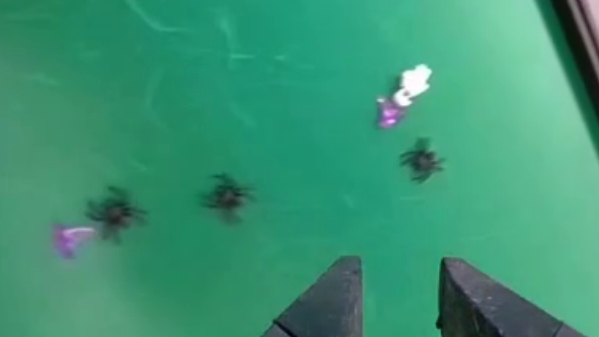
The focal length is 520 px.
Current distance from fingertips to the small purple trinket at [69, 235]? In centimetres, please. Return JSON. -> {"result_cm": 26.8}
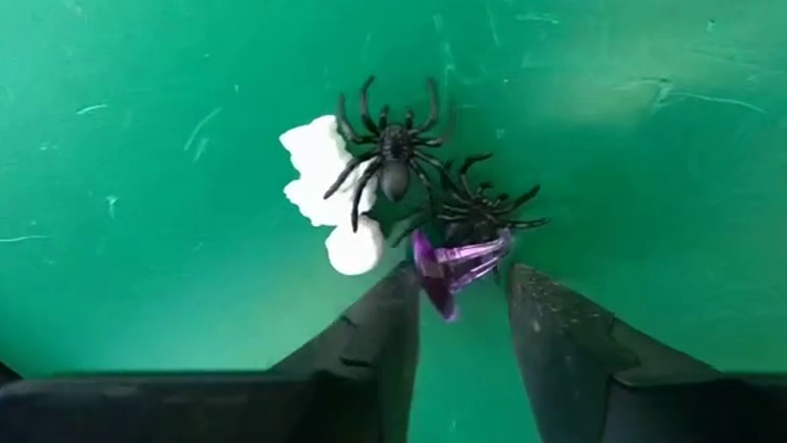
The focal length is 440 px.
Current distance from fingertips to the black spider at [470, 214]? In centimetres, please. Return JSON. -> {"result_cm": 2.0}
